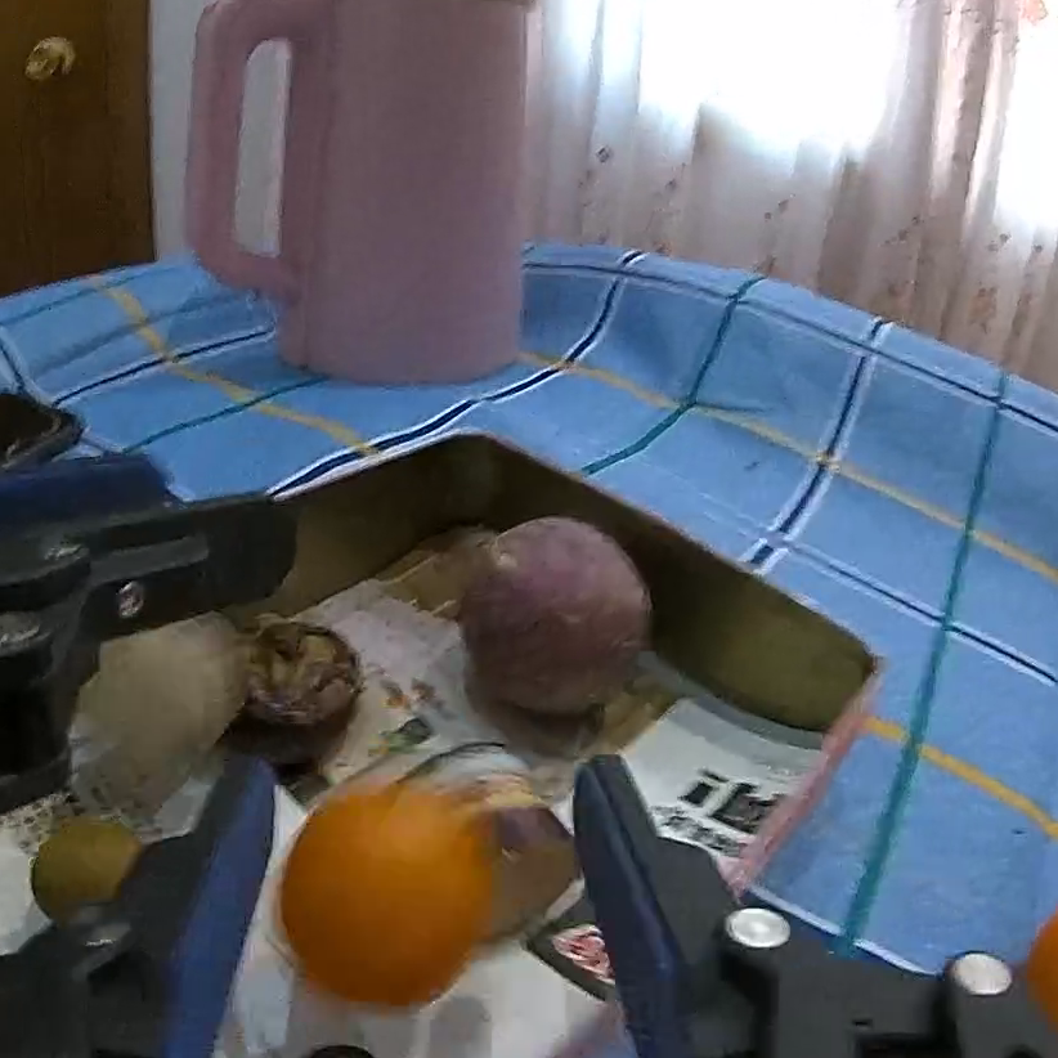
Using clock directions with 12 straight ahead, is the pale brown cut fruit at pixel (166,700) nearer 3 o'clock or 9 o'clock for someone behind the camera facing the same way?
9 o'clock
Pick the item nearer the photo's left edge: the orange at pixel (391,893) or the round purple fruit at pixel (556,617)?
the orange
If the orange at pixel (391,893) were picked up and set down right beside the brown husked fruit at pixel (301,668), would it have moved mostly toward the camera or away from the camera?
away from the camera
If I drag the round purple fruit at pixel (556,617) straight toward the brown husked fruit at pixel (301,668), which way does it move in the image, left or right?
left
